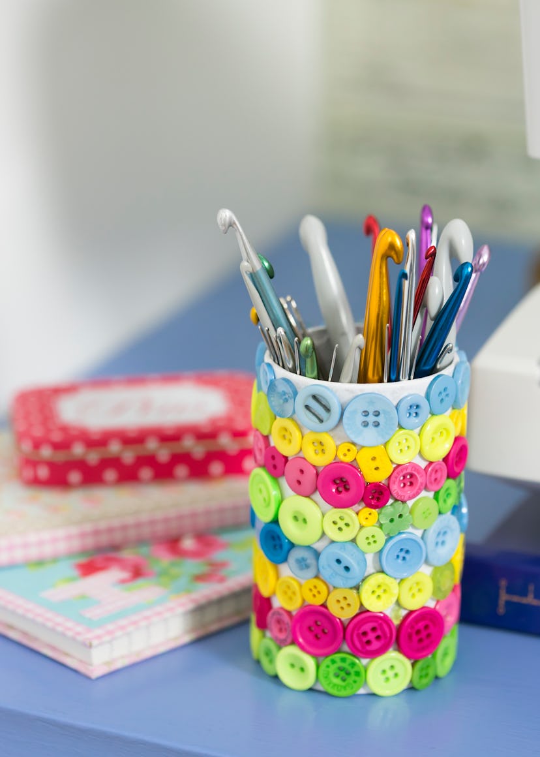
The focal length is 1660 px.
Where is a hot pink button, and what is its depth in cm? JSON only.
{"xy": [317, 630], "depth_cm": 58.3}
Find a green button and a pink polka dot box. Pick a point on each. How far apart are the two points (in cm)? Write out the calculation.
Green button: at (264, 494), depth: about 58.7 cm
Pink polka dot box: at (134, 430), depth: about 72.4 cm
Gap across the image: about 6.0 cm
Depth gap = 72.4 - 58.7 = 13.7 cm
Straight-line distance = sqrt(gap across the image^2 + depth gap^2) = sqrt(6.0^2 + 13.7^2) = 15.0 cm
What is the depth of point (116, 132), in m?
0.94
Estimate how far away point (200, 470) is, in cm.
72.8
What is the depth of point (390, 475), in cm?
56.4
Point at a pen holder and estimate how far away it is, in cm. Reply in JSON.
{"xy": [358, 529], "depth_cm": 56.9}
